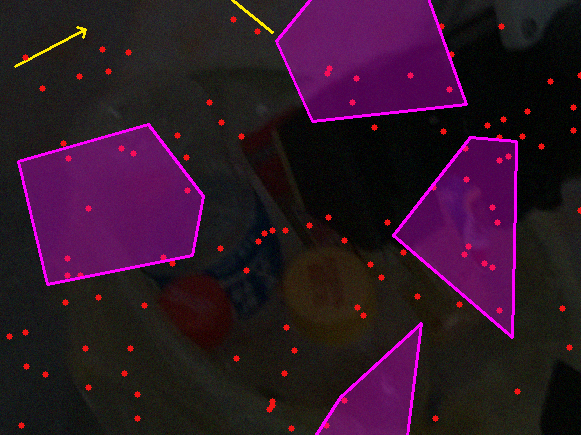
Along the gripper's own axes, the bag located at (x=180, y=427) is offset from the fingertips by 0.01 m left, 0.15 m down and 0.13 m forward.
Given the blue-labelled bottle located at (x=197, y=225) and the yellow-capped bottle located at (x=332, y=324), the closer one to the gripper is the yellow-capped bottle.
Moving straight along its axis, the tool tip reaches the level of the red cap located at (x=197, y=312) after 0.14 m.
